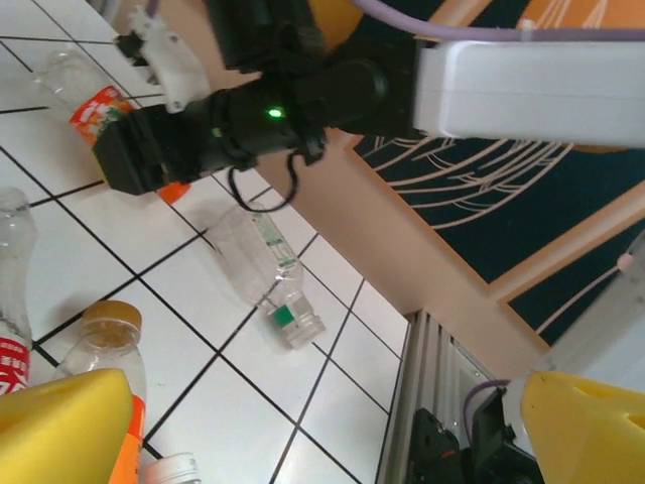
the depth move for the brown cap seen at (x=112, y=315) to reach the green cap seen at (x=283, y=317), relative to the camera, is farther
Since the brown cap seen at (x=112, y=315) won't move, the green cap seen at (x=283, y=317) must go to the left in the image to meet it.
